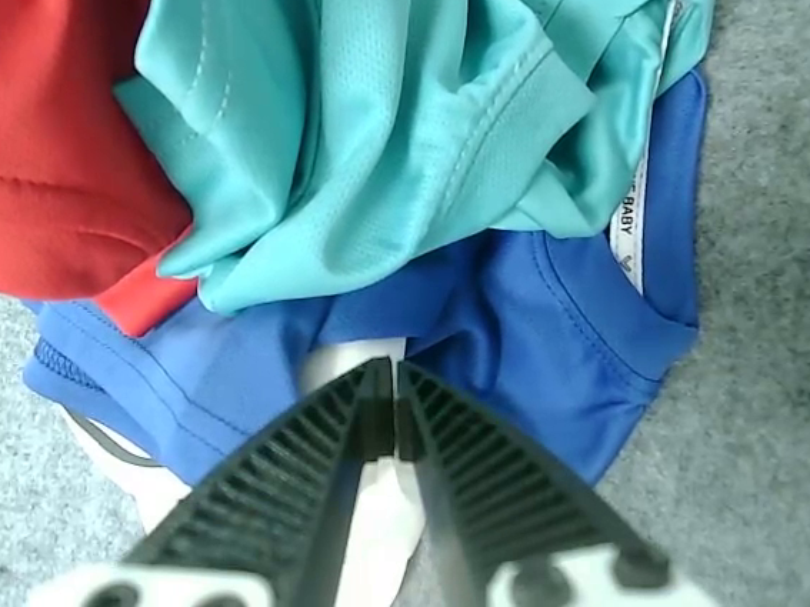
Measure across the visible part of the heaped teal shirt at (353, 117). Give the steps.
True size ≈ 14.1 cm
Opposite edges: (130, 117), (649, 117)
Size in pixels = 649 - 130 = 519 px
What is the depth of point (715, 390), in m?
0.206
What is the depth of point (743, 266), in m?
0.208
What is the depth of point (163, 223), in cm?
16.1
